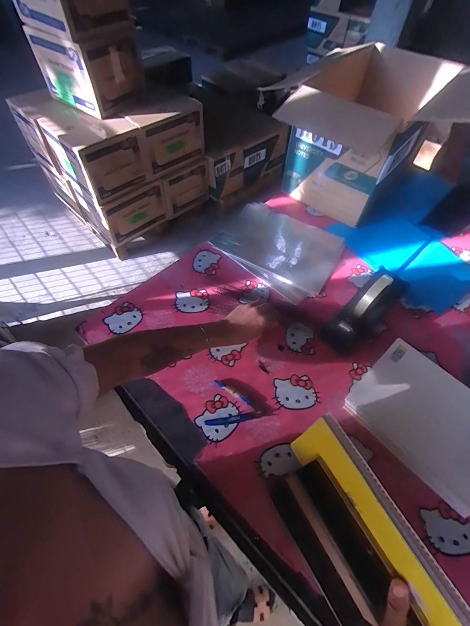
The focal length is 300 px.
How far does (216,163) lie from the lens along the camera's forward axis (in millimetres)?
2048

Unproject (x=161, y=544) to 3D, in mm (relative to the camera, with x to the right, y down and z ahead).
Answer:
(-63, 200, 260)

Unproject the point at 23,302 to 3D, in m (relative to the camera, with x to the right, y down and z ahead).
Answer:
(-1.293, -0.063, 1.831)

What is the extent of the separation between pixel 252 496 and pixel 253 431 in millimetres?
105

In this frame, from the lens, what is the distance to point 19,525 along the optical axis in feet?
0.602

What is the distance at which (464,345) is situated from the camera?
0.682m

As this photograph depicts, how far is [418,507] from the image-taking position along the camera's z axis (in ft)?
1.683

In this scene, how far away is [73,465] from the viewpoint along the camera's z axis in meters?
0.233

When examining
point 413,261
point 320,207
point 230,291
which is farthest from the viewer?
point 320,207

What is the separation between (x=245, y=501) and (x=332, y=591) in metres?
0.169

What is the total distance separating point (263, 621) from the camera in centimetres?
105.4

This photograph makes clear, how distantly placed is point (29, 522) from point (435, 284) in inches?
36.05

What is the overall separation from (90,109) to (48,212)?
1.018 m

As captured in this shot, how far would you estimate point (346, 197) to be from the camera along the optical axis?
33.83 inches

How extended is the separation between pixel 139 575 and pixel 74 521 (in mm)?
81

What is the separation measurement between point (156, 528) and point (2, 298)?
2.119 m

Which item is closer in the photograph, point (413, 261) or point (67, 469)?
point (67, 469)

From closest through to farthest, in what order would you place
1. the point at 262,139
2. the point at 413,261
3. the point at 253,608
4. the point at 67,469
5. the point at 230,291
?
1. the point at 67,469
2. the point at 230,291
3. the point at 413,261
4. the point at 253,608
5. the point at 262,139

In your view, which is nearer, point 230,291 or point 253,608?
point 230,291

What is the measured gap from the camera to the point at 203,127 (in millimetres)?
1846

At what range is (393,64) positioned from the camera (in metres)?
1.066

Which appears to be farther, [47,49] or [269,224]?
[47,49]

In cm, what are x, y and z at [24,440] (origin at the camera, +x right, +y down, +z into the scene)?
(-14.9, 9.1, 21.2)
